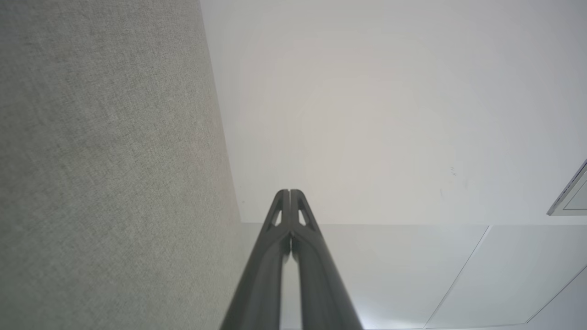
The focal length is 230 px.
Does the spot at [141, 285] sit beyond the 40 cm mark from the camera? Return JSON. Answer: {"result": false}
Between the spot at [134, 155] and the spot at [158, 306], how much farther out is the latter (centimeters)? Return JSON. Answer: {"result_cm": 3.1}
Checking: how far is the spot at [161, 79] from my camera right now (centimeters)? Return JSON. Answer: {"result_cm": 21.4}
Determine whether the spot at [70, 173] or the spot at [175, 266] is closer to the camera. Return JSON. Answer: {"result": "spot at [70, 173]"}
